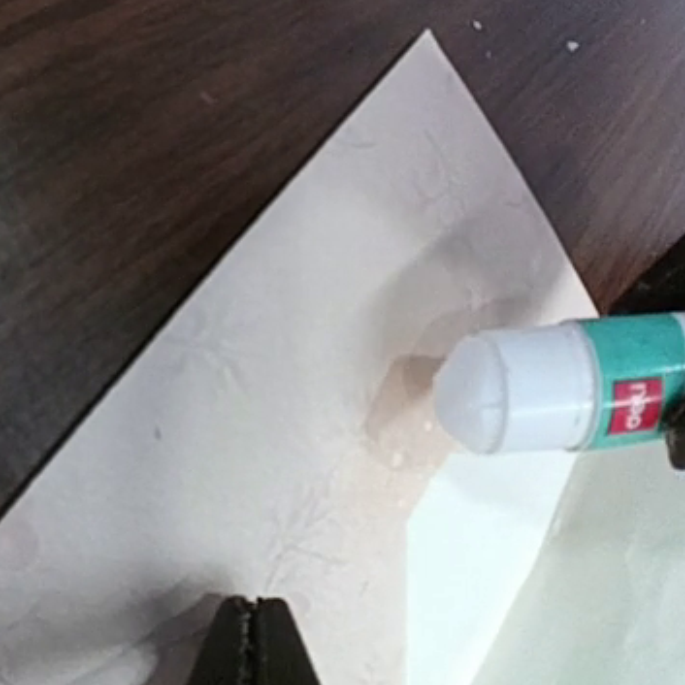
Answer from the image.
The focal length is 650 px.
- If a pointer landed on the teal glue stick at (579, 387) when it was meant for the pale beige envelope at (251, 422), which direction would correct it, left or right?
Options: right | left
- left
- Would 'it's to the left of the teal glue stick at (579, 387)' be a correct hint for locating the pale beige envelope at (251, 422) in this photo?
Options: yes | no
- yes
